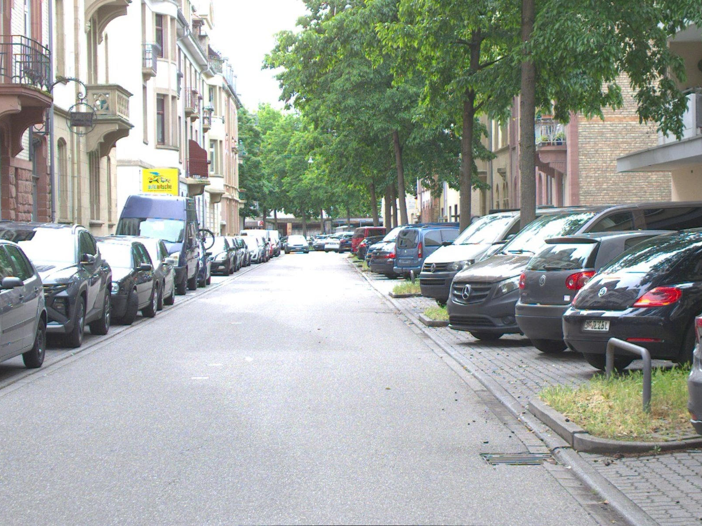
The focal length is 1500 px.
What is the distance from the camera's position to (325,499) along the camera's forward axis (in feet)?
28.8

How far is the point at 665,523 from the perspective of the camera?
26.4ft

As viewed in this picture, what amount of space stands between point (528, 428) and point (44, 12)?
2544cm

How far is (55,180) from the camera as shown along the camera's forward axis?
36.4m

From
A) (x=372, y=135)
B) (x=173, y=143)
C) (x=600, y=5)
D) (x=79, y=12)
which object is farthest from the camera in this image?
(x=372, y=135)

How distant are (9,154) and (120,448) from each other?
22314mm

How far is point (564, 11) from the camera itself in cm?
2545

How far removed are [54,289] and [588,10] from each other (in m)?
10.5

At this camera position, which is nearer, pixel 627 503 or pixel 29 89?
pixel 627 503

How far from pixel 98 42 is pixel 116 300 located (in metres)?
20.5

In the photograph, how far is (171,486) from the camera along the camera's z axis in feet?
29.8

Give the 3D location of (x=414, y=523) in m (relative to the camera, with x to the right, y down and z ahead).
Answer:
(0.34, 1.38, 8.00)

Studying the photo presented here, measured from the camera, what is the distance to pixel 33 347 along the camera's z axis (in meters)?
16.0

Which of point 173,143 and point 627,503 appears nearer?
point 627,503

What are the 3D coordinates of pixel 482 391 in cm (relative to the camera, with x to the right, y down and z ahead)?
(129, 125, 1471)

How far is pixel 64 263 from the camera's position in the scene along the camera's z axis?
2008 cm

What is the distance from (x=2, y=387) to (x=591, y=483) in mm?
7209

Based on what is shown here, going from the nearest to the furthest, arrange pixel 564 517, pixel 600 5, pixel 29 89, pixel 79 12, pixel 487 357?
pixel 564 517
pixel 487 357
pixel 600 5
pixel 29 89
pixel 79 12

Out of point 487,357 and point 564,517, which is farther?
point 487,357

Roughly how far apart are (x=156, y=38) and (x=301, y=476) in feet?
166

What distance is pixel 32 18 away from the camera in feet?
109

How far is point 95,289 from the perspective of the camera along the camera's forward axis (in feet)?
66.6

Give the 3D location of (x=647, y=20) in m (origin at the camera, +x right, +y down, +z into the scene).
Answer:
(5.23, -4.24, 26.45)
